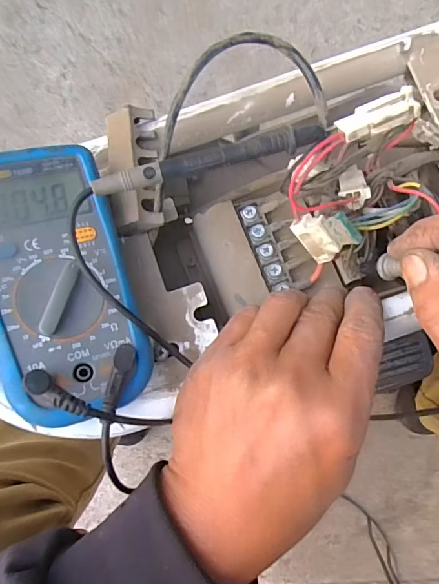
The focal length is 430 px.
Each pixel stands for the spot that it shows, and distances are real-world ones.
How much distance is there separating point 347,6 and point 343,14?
16 mm

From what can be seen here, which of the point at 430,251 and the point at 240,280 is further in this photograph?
the point at 240,280

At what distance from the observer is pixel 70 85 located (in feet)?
2.549

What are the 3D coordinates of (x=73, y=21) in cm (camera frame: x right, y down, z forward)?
(-26.2, -48.6, 77.9)

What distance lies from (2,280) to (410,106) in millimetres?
204

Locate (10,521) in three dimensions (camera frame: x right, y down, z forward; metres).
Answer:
(-0.143, 0.157, 0.289)

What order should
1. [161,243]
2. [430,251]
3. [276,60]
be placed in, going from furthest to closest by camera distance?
[276,60] > [161,243] > [430,251]

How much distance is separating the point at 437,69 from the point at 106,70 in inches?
26.02

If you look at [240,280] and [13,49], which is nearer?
[240,280]

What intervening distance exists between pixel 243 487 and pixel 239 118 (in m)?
0.201

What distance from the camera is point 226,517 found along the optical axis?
185mm

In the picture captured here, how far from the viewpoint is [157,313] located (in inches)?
9.40

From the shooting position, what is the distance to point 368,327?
0.199 m

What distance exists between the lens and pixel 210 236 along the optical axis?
264 millimetres

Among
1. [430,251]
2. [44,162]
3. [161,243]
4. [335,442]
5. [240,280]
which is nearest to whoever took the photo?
[335,442]

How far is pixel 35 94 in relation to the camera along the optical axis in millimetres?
780

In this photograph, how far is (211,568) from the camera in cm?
18.5

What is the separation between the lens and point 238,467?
18.3cm

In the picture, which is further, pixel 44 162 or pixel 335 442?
pixel 44 162

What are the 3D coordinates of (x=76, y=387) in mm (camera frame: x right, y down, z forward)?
(-65, 44, 194)

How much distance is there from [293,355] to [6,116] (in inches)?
31.41

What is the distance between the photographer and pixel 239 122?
0.848ft

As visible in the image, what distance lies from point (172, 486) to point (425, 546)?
0.665m
